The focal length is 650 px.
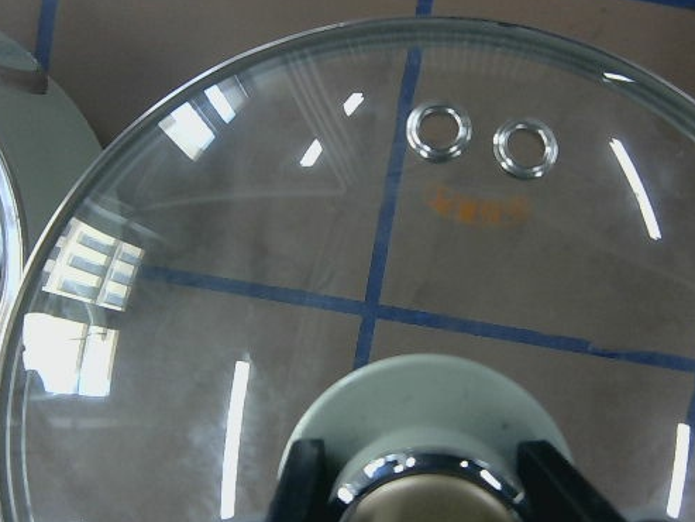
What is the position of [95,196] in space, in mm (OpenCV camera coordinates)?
(-74, -19, 193)

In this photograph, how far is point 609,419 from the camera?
41.0cm

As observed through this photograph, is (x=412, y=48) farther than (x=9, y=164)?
No

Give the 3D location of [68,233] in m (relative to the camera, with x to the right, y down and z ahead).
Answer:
(-0.081, -0.008, 0.194)

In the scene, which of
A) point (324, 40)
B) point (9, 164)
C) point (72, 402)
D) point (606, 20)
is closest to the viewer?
point (324, 40)

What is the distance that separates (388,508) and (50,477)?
123 mm

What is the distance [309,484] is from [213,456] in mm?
108

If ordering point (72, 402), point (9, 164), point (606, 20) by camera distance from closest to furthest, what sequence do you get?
point (72, 402) < point (9, 164) < point (606, 20)

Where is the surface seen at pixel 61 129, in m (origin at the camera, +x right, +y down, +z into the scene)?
(-0.161, -0.074, 0.371)

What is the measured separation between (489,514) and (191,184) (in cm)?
13.1

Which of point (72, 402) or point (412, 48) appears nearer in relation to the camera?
point (412, 48)

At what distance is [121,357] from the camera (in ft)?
0.703

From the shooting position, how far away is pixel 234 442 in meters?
0.240

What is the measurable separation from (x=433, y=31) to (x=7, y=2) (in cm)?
36.3

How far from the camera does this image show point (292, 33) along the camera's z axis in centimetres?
42.1

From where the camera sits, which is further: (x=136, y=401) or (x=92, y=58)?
(x=92, y=58)

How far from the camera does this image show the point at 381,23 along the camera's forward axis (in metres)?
0.180

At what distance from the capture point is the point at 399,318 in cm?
38.8

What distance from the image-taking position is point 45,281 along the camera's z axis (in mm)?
195

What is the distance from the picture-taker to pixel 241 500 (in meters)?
0.237

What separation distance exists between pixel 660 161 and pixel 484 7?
25.2 centimetres

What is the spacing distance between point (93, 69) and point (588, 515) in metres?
0.414

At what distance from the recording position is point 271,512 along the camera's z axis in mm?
127
